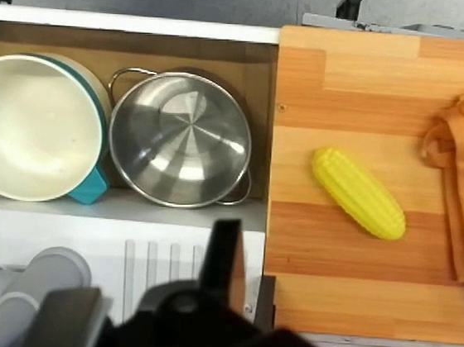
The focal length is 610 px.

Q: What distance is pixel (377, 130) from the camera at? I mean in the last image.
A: 45.9cm.
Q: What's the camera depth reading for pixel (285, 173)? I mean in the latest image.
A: Depth: 47.6cm.
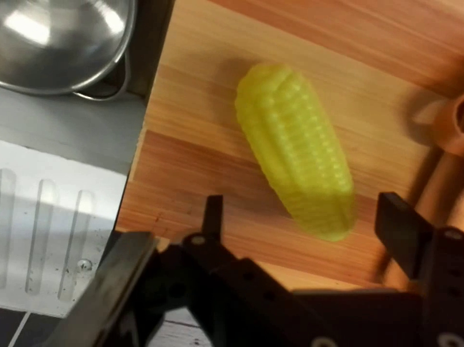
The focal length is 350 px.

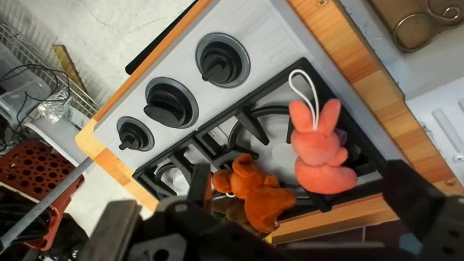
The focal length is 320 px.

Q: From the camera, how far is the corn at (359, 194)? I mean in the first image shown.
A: I'd estimate 44.6cm.
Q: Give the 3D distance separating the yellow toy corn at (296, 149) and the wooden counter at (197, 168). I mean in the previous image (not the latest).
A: Roughly 5.7cm.
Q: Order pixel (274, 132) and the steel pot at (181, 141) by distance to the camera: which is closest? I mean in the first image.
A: Looks like pixel (274, 132).
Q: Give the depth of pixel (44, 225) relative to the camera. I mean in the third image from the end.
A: Estimated at 51.2cm.
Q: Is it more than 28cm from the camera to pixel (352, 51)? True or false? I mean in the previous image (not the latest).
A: False.
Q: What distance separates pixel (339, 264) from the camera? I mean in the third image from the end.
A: About 48.5cm from the camera.
